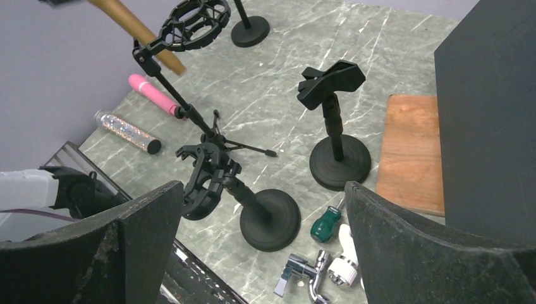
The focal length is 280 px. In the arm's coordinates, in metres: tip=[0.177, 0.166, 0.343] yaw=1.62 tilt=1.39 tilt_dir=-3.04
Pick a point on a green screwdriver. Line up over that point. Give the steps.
Green screwdriver: pixel (322, 229)
Spot straight below the gripper: (329, 262)
Error right in the picture ~ -0.004 m
Error up in the picture ~ 0.045 m
Picture right, in the arm's axes = (cos(yaw), sin(yaw)) = (cos(1.62), sin(1.62)) = (-0.049, 0.999)
Picture up, in the arm's axes = (-sin(yaw), cos(yaw)) = (-0.999, -0.049)
Move = error right * picture right + error up * picture up = -0.004 * (-0.049, 0.999) + 0.045 * (-0.999, -0.049) = (-0.045, -0.006) m
New position = tip + move = (0.177, 0.166) + (-0.045, -0.006) = (0.132, 0.160) m
Length of the move = sqrt((-0.045)**2 + (-0.006)**2) = 0.045 m
Lined up already (within 0.02 m)? 0.045 >= 0.02, so no
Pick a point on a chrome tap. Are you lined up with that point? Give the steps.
Chrome tap: pixel (298, 268)
Spot straight below the gripper: (329, 262)
Error right in the picture ~ -0.046 m
Error up in the picture ~ -0.010 m
Picture right, in the arm's axes = (cos(yaw), sin(yaw)) = (cos(1.62), sin(1.62)) = (-0.049, 0.999)
Picture up, in the arm's axes = (-sin(yaw), cos(yaw)) = (-0.999, -0.049)
Move = error right * picture right + error up * picture up = -0.046 * (-0.049, 0.999) + (-0.010) * (-0.999, -0.049) = (0.012, -0.045) m
New position = tip + move = (0.177, 0.166) + (0.012, -0.045) = (0.189, 0.121) m
Length of the move = sqrt(0.012**2 + (-0.045)**2) = 0.047 m
Lined up (within 0.02 m)? 0.047 >= 0.02, so no
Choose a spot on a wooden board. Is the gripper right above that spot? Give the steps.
Wooden board: pixel (410, 178)
Spot straight below the gripper: (329, 262)
Error right in the picture ~ 0.144 m
Error up in the picture ~ 0.121 m
Picture right, in the arm's axes = (cos(yaw), sin(yaw)) = (cos(1.62), sin(1.62)) = (-0.049, 0.999)
Picture up, in the arm's axes = (-sin(yaw), cos(yaw)) = (-0.999, -0.049)
Move = error right * picture right + error up * picture up = 0.144 * (-0.049, 0.999) + 0.121 * (-0.999, -0.049) = (-0.128, 0.138) m
New position = tip + move = (0.177, 0.166) + (-0.128, 0.138) = (0.049, 0.304) m
Length of the move = sqrt((-0.128)**2 + 0.138**2) = 0.188 m
Lined up (within 0.02 m)? 0.188 >= 0.02, so no
